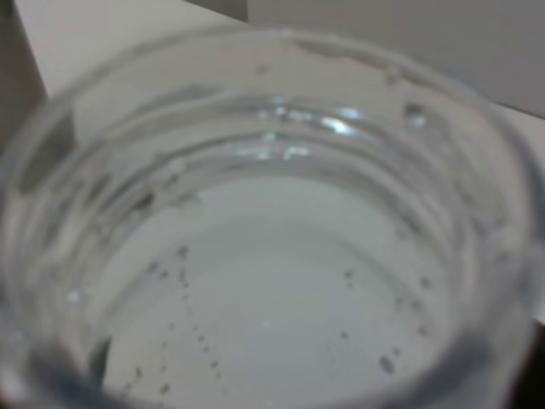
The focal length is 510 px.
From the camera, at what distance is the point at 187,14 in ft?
1.19

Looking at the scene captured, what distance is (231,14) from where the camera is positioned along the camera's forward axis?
0.36 meters

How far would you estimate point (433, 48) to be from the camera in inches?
13.34

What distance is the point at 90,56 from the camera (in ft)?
1.07

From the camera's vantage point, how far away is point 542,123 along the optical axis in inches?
11.94

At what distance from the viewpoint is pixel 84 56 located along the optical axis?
1.074 ft

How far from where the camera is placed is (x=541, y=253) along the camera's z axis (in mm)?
238

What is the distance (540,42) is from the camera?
29.6 cm
